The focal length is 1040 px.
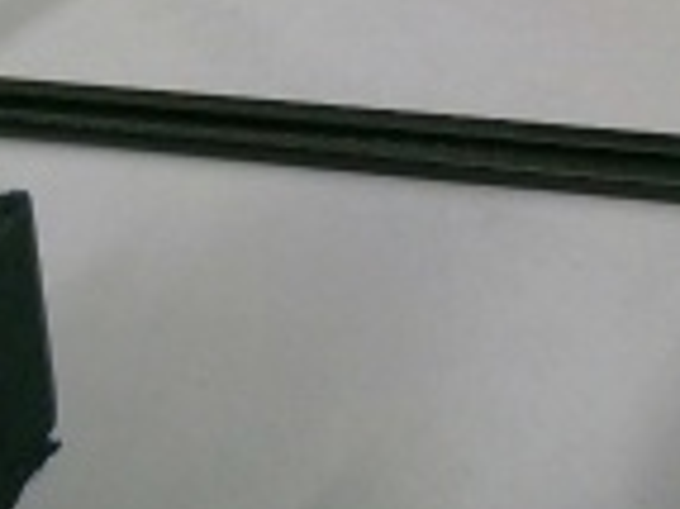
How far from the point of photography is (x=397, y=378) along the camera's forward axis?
0.151 metres

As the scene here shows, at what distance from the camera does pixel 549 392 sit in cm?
15.1

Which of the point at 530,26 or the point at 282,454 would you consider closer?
the point at 282,454

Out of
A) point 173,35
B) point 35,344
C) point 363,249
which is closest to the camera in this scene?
point 35,344

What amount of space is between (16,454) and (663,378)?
0.099 meters

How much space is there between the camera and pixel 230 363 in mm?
152

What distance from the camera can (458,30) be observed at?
0.193 meters

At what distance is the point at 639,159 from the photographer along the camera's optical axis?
173 mm

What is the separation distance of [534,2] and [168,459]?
11.2 cm

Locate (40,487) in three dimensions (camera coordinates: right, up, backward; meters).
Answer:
(-0.038, -0.029, -0.140)

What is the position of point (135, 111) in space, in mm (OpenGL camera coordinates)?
(-33, 24, -175)

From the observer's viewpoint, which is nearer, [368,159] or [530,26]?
[368,159]

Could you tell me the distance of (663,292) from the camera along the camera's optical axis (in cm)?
16.2

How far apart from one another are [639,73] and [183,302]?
95mm

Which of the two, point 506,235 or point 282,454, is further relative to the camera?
point 506,235

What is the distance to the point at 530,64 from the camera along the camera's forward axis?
0.189 m

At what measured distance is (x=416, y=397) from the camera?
0.150 m

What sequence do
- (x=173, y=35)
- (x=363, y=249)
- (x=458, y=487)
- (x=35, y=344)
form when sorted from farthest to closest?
(x=173, y=35) → (x=363, y=249) → (x=458, y=487) → (x=35, y=344)

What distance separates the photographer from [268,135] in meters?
0.173

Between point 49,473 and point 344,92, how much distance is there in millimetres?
80

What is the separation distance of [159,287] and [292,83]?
0.046m

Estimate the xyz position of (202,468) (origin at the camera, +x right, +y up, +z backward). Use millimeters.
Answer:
(-18, -28, -143)
